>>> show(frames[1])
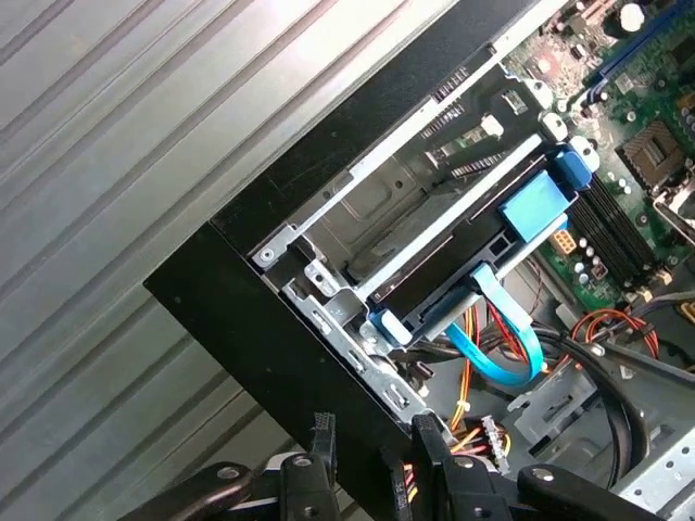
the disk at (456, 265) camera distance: 19.2 centimeters
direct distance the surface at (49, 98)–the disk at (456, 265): 31.5 centimeters
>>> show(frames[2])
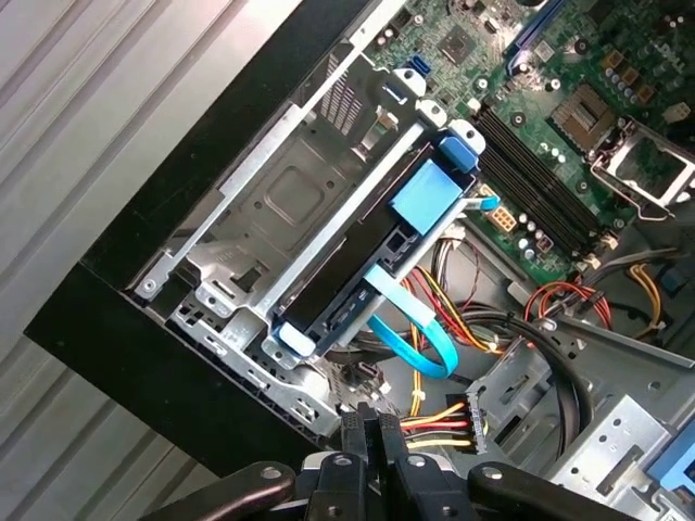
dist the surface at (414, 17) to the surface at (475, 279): 20.4 centimeters
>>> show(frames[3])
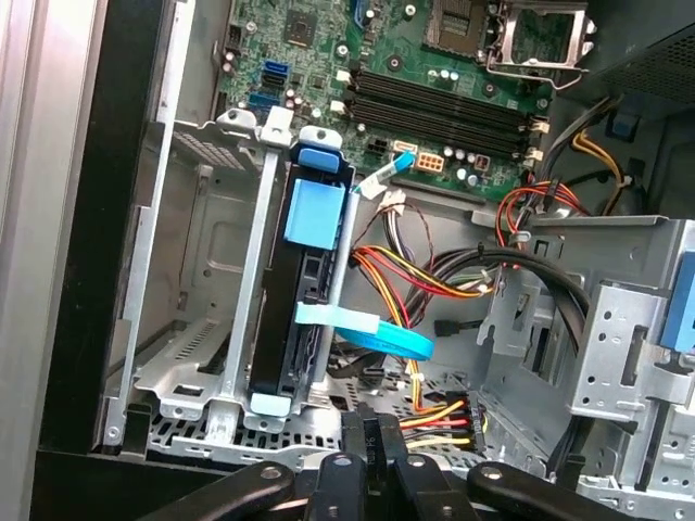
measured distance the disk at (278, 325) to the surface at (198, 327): 13.1 centimeters
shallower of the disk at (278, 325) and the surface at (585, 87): The disk at (278, 325)
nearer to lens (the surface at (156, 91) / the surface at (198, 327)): The surface at (156, 91)
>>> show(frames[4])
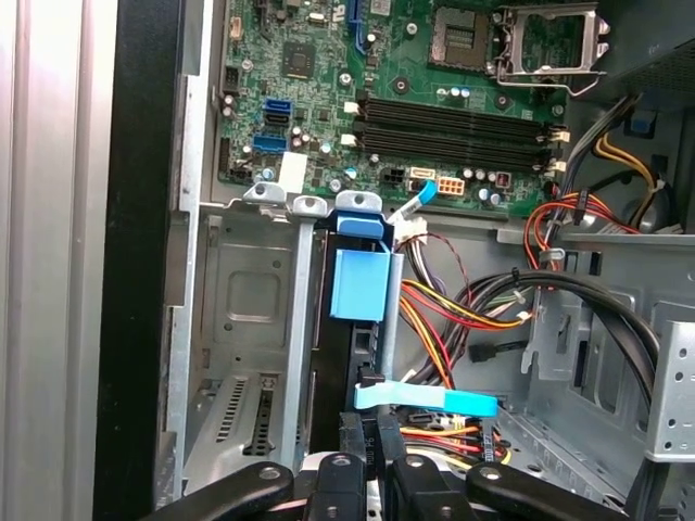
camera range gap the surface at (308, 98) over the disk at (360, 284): 12.7 centimeters
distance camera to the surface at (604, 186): 33.4 centimeters
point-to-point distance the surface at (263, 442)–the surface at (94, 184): 21.3 centimeters
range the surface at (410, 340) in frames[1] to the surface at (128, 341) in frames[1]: 25.0 centimeters
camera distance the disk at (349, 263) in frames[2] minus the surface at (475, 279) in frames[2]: -16.2 centimeters
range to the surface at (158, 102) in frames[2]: 31.8 centimeters
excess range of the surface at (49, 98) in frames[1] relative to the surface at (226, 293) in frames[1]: 14.6 centimeters
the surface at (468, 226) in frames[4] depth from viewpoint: 32.4 centimeters
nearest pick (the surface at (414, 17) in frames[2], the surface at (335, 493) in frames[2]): The surface at (335, 493) in frames[2]
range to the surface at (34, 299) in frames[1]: 32.4 centimeters
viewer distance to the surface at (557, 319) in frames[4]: 28.2 centimeters
